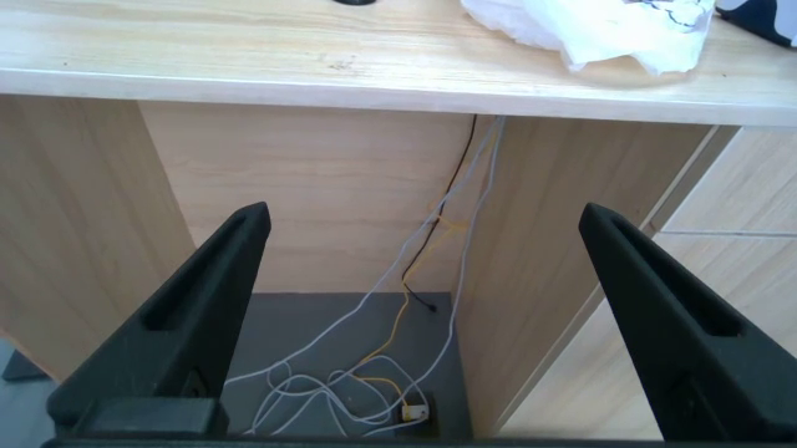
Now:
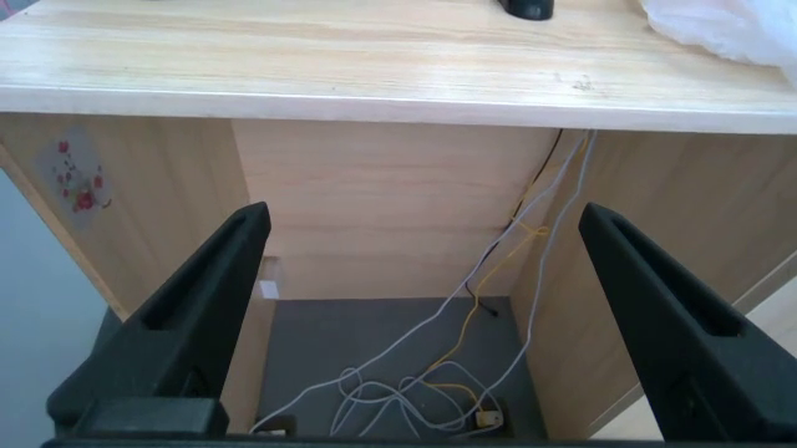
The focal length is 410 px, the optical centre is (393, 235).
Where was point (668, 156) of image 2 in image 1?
[550, 147]
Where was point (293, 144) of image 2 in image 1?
[204, 136]
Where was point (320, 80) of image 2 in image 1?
[81, 58]
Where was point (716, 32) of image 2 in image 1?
[511, 17]
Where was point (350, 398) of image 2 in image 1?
[277, 391]
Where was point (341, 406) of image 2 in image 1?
[267, 398]
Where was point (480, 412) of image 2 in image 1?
[404, 406]
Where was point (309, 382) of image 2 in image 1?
[237, 374]
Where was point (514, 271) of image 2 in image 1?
[450, 267]
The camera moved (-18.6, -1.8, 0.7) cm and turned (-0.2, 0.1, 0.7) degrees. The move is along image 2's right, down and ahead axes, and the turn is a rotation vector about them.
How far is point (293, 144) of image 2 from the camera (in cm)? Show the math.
In image 1: (204, 136)
Lens distortion: small
Without the rotation = (204, 136) rotated by (0.2, -0.1, -0.7) degrees = (202, 137)
Disparity in x = 202 - 293 = -91 px
Pixels from centre = 202 - 393 = -191 px
Depth = (focal length · move right - pixels from centre · move ahead) / disparity = (410 · (-18.6) - (-191) · 0.7) / (-91) = (-7626 - (-133.7)) / (-91) = -7492.3 / (-91) = 82.3 cm
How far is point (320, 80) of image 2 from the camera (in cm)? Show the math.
In image 1: (81, 58)
Lens distortion: small
Without the rotation = (81, 58) rotated by (0.2, -0.1, -0.7) degrees = (77, 60)
Disparity in x = 77 - 320 = -243 px
Pixels from centre = 77 - 393 = -316 px
Depth = (focal length · move right - pixels from centre · move ahead) / disparity = (410 · (-18.6) - (-316) · 0.7) / (-243) = (-7626 - (-221.2)) / (-243) = -7404.8 / (-243) = 30.5 cm
